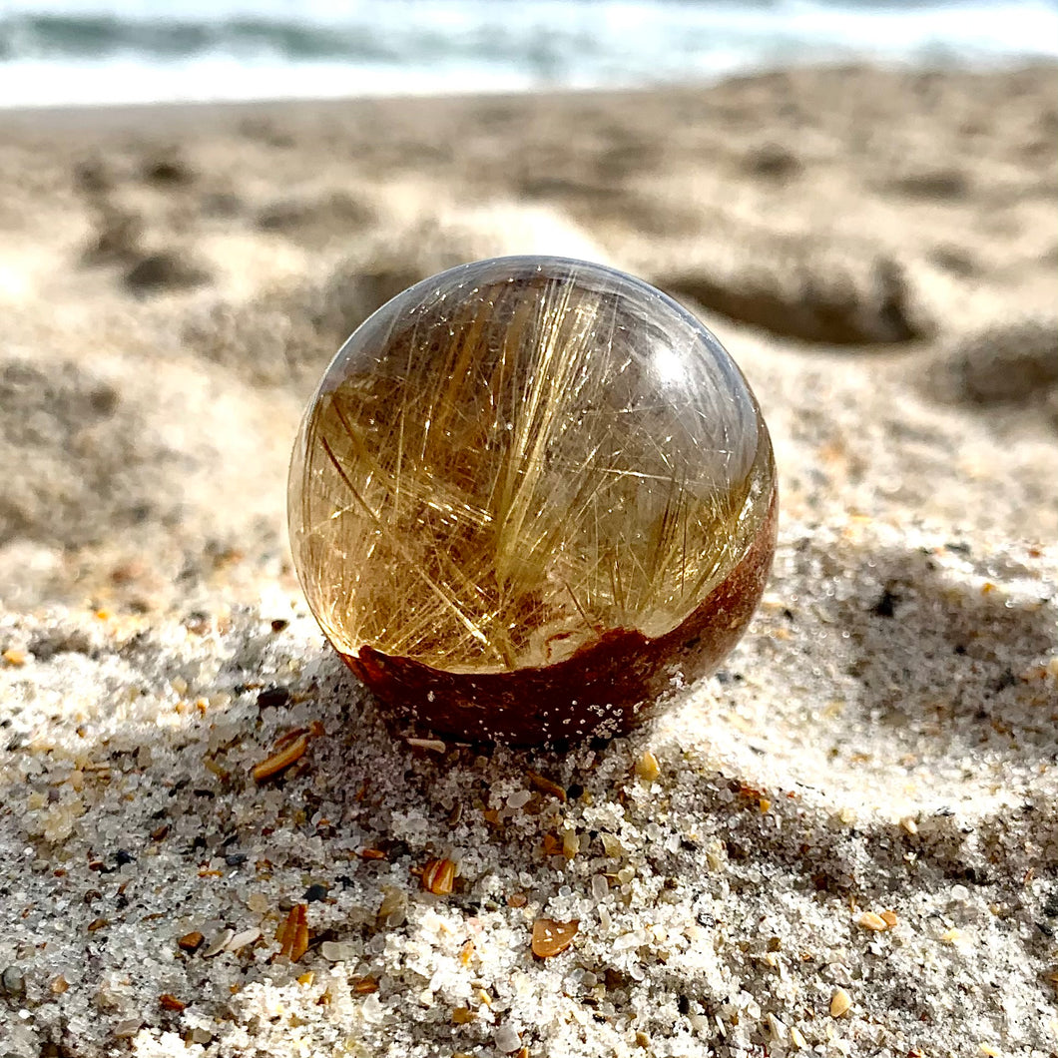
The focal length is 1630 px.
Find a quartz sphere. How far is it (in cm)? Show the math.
Pixel: (530, 503)
Edges: (382, 702), (674, 303)
Size in the image = √((674 − 382)² + (702 − 303)²) = 494 px
Real size ≈ 3.5 cm
Distance = focal length × real size ÷ size in the image = 1630 × 3.5 ÷ 494 = 11.5 cm
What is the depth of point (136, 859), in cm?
12.4
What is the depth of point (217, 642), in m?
0.149
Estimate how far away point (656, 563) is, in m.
0.115
